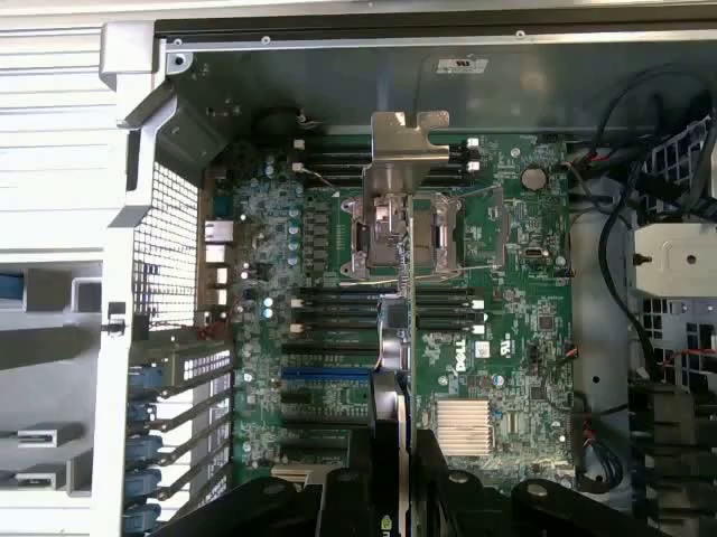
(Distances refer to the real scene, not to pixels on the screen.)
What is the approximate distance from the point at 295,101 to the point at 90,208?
0.797 feet

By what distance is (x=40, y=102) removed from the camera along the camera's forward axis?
0.44m

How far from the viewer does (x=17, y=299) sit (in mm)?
372

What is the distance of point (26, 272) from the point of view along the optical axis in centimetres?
37.4

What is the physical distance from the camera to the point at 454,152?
37.6cm

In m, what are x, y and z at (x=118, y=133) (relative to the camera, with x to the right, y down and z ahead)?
(-0.141, -0.082, 0.256)

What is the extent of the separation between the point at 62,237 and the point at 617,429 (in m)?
0.53

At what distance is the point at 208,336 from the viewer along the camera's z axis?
35.0cm

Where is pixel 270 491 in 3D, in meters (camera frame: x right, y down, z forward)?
(-0.017, 0.043, 0.087)

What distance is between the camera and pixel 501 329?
0.36m

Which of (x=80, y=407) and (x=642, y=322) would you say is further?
(x=80, y=407)

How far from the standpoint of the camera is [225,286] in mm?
370

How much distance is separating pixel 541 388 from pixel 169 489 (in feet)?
0.92

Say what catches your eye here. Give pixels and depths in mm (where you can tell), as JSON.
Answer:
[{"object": "small silver finned heatsink", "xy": [462, 427], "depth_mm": 356}, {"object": "gpu", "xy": [402, 324]}]

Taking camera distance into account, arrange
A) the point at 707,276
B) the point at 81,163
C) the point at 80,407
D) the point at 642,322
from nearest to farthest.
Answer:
the point at 707,276 → the point at 642,322 → the point at 80,407 → the point at 81,163

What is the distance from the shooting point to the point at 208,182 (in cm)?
36.7

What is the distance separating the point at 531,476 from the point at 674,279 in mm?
185

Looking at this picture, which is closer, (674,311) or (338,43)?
(338,43)
